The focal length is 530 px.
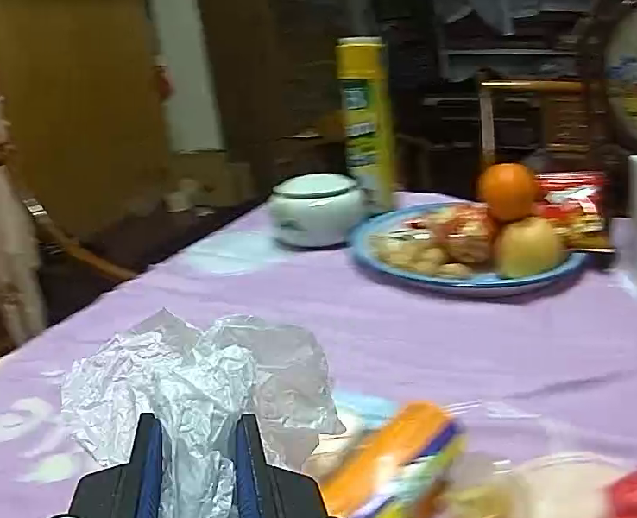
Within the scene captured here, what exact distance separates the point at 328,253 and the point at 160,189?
2.140 meters

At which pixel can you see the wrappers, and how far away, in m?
(404,478), 0.263 m

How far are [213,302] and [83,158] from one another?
6.218ft

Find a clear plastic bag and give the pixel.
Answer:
(197, 392)

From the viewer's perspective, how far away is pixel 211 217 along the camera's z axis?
2385mm

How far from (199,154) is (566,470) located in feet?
7.969

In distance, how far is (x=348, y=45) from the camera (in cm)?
73.0

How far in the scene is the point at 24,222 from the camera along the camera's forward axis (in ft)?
6.173

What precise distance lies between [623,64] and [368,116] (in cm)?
37.7

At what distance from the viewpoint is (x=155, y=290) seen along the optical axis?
640mm

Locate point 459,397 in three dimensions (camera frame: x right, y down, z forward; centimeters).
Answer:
(11.3, 10.4, 39.2)

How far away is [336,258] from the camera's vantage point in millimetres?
700

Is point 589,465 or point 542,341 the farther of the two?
point 542,341

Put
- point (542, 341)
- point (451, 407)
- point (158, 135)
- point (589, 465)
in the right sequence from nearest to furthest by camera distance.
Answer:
point (589, 465) → point (451, 407) → point (542, 341) → point (158, 135)

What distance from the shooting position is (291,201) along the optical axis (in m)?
0.732

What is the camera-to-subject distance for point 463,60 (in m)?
4.859

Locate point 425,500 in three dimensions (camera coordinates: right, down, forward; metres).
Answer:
(0.064, 0.130, 0.269)

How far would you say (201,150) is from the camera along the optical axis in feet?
8.625

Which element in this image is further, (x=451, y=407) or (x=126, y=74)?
(x=126, y=74)
